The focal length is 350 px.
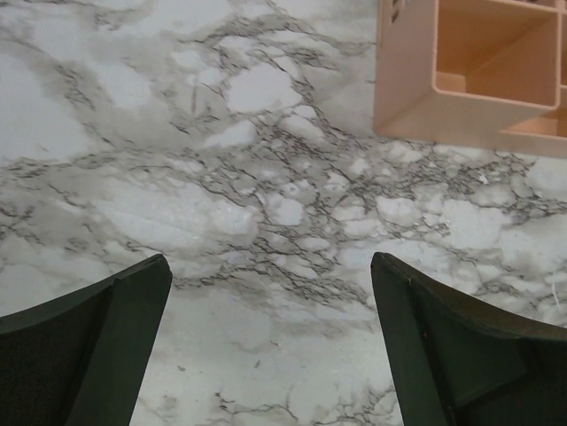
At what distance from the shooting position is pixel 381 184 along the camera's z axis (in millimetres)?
282

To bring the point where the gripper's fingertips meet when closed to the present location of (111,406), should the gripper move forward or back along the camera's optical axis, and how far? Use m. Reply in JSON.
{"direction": "back", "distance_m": 0.051}

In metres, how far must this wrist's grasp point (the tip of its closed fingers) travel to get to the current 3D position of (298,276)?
0.123

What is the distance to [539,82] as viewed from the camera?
221mm

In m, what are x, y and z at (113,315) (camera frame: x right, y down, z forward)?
(-0.050, 0.028, 0.100)

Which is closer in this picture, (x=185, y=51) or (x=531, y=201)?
(x=185, y=51)

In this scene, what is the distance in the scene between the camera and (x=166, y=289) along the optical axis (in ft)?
0.473

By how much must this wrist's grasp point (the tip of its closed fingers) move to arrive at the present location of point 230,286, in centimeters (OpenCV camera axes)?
(-3.5, 3.3, 11.1)

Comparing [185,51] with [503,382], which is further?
[185,51]

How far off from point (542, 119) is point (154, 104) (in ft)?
1.031

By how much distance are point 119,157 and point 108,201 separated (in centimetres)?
3.3

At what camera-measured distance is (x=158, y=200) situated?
25.6 centimetres

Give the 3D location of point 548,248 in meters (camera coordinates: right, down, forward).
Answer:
(0.231, 0.027, 0.302)

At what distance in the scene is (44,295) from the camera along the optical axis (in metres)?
0.241

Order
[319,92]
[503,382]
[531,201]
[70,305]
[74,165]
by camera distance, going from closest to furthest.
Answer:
1. [503,382]
2. [70,305]
3. [74,165]
4. [319,92]
5. [531,201]

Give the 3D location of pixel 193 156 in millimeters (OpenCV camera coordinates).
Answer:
(-70, -46, 262)

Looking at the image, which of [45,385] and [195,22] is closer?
[45,385]

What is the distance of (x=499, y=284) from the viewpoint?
293 mm

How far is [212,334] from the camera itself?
257 mm

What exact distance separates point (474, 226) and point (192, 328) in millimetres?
243

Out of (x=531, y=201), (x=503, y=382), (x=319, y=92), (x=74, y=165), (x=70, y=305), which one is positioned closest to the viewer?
(x=503, y=382)

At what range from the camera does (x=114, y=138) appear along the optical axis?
254mm

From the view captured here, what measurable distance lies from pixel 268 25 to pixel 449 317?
268 millimetres

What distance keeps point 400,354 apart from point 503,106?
175 mm

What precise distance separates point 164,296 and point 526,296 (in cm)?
30.2

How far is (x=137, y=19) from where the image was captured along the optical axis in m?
0.261

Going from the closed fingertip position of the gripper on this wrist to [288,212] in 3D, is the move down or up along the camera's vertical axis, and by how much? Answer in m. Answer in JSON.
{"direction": "up", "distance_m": 0.022}
